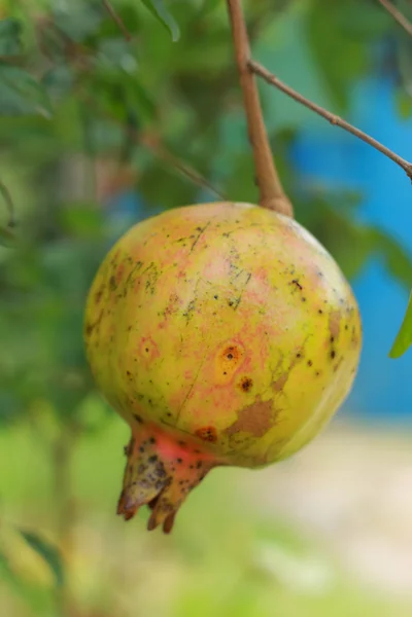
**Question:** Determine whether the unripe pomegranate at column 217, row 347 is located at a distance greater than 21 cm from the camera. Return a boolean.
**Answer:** True

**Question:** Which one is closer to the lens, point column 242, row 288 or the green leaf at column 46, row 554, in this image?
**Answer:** Point column 242, row 288

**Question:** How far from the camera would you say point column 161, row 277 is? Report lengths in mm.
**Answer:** Around 418 mm

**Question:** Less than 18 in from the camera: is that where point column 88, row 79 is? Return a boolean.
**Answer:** False

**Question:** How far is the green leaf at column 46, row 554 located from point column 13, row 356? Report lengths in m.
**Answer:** Around 0.213 m

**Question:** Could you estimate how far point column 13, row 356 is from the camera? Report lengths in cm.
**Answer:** Around 73.4 cm

